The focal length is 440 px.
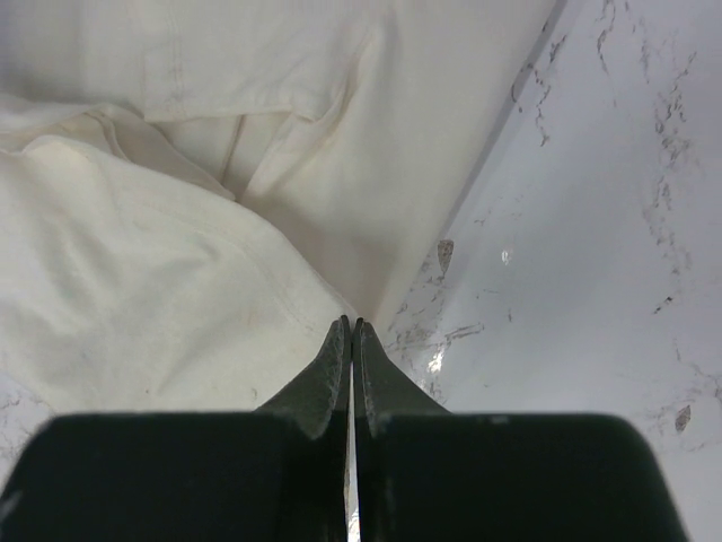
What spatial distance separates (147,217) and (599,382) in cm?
22.5

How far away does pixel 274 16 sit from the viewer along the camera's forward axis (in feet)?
0.62

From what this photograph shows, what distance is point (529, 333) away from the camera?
0.20 meters

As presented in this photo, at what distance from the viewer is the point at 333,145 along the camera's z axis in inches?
7.41

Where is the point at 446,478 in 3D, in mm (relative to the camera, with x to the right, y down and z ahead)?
(6, 14, 31)

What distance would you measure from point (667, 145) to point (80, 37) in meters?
0.27

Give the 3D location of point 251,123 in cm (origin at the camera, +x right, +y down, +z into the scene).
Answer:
(-5.0, -6.8, 20.2)

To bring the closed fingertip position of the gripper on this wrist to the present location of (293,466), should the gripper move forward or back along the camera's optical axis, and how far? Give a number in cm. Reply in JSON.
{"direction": "back", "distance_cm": 10.7}

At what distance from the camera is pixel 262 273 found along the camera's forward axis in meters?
0.20

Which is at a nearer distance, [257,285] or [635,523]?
[635,523]

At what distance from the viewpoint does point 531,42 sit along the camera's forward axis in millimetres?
171

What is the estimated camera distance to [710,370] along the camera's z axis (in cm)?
18.7

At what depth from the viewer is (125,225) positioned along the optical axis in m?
0.22

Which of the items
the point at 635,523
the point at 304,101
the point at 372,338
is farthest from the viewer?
the point at 304,101

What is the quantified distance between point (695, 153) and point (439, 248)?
4.14 inches

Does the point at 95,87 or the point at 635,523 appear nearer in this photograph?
the point at 635,523

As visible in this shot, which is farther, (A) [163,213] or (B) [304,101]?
(A) [163,213]

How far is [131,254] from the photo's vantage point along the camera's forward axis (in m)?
0.22

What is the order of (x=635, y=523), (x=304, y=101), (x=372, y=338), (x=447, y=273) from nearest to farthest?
1. (x=635, y=523)
2. (x=372, y=338)
3. (x=304, y=101)
4. (x=447, y=273)

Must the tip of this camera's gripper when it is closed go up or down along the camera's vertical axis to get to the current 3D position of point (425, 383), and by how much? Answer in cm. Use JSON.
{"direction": "down", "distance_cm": 3.5}

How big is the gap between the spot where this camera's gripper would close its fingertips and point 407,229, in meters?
0.07

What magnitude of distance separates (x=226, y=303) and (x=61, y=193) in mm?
103

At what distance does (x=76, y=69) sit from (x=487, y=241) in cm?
22.3

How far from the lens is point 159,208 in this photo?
0.21 metres

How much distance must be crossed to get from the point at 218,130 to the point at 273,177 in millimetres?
37

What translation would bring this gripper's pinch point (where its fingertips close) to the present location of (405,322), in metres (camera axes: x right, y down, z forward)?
(0.025, 0.004, 0.067)

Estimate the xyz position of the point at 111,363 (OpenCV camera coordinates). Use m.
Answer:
(-0.140, 0.051, 0.246)
